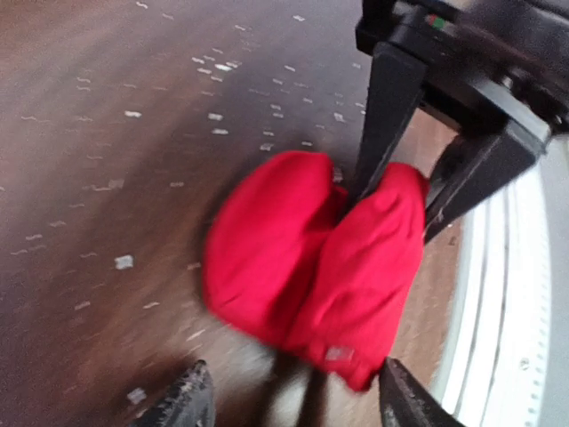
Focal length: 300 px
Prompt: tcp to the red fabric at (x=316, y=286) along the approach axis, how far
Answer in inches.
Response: 0.6 inches

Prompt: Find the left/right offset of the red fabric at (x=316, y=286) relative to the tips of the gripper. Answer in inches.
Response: right: 0.3 inches

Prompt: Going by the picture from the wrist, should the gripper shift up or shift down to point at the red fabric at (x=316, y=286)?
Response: up

